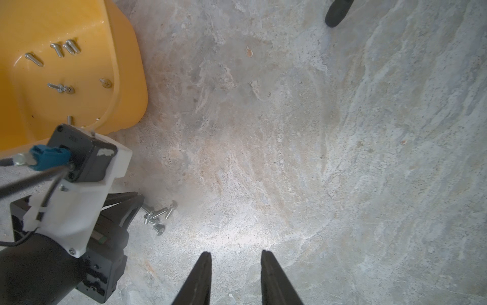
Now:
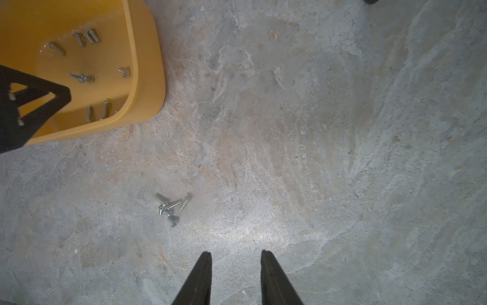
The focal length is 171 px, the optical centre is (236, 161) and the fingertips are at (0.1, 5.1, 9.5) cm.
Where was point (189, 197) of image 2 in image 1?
[175, 205]
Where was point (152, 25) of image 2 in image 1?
[133, 38]
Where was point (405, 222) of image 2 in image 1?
[372, 218]
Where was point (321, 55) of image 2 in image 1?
[292, 70]
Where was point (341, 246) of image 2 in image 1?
[318, 244]
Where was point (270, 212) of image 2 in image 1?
[253, 216]
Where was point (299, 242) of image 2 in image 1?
[281, 243]
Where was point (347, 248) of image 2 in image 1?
[324, 245]
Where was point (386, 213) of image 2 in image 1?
[356, 211]
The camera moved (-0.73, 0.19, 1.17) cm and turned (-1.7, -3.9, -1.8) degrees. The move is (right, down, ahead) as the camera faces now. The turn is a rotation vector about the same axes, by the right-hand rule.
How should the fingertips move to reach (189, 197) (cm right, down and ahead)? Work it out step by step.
Same point in image 1: (175, 205)
Lens distortion: small
Without the rotation = (175, 205) rotated by (1.7, 3.9, 1.8) degrees = (187, 197)
Parallax in x = 187 - 189 = -2 px, too small to triangulate
Estimated depth: about 24.4 cm
Right of the camera: about -6.7 cm
Down from the camera: about 4.8 cm
Offset = (right, down, depth) - fingertips = (-6.7, 4.8, 24.4) - (0.1, 5.1, 9.5) = (-6.8, -0.3, 14.9) cm
Would the fingertips close on that exact spot? no
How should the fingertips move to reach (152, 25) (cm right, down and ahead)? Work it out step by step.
Same point in image 1: (133, 38)
Lens distortion: small
Without the rotation = (133, 38) rotated by (1.7, 3.9, 1.8) degrees = (150, 32)
Parallax in y = 32 - 25 = 7 px, too small to triangulate
Estimated depth: about 21.2 cm
Right of the camera: about -10.5 cm
Down from the camera: about -15.7 cm
Offset = (right, down, depth) - fingertips = (-10.5, -15.7, 21.2) - (0.1, 5.1, 9.5) = (-10.6, -20.8, 11.7) cm
Would the fingertips close on that exact spot? no
